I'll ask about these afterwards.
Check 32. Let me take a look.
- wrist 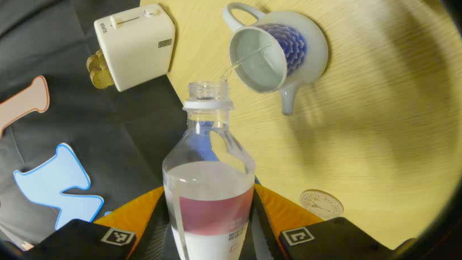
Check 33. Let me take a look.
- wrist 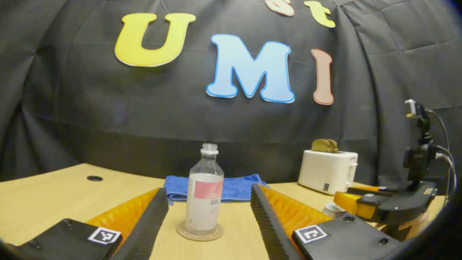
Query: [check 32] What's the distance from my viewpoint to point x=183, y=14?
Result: 269 millimeters from the camera.
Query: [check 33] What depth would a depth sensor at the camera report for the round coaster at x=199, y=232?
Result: Roughly 308 millimeters from the viewpoint.
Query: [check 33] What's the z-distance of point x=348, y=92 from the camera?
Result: It's roughly 875 millimeters from the lens.
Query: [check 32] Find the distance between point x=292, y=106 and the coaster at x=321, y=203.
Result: Around 279 millimeters, point to point.
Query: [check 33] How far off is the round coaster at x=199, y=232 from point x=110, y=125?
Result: It comes to 536 millimeters.
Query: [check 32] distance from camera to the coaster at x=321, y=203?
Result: 310 millimeters, roughly.
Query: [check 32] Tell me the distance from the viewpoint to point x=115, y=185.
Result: Its depth is about 409 millimeters.
